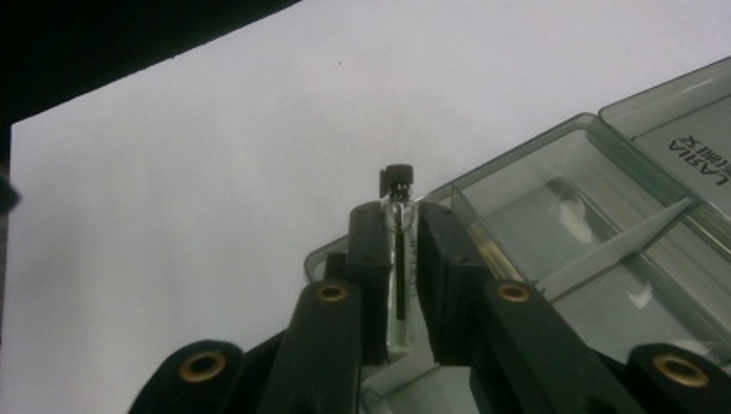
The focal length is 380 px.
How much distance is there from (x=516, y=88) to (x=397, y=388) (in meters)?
0.174

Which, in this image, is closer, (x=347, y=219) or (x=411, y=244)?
(x=411, y=244)

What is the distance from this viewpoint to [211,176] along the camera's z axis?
22.1 centimetres

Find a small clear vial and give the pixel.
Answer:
[400, 259]

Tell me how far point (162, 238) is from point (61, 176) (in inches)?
4.07

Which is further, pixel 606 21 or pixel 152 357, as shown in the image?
pixel 606 21

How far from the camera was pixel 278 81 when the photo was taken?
0.253 meters

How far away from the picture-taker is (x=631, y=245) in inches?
5.51

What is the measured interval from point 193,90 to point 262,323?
0.179m

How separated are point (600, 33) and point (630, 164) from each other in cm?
13.1

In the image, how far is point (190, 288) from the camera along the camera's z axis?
18.7 cm

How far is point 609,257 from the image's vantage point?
140 mm

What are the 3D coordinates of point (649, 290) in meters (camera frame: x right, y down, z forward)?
(0.115, 0.034, 0.150)

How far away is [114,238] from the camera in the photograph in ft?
0.690

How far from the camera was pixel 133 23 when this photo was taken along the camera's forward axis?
370 millimetres

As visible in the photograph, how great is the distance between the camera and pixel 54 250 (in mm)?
214

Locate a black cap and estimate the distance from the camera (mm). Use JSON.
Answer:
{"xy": [397, 181], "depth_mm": 90}

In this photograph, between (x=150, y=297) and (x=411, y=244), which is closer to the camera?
(x=411, y=244)

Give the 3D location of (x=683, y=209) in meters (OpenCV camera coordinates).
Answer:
(0.111, 0.001, 0.129)
